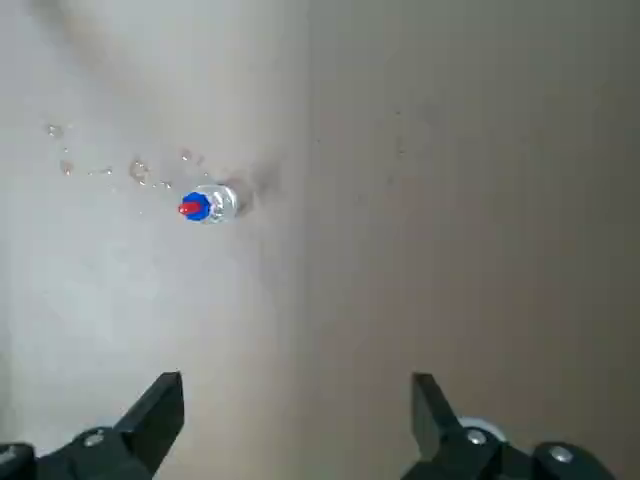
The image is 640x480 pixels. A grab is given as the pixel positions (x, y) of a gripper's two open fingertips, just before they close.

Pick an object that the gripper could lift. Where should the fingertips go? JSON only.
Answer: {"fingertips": [[201, 183], [207, 227]]}

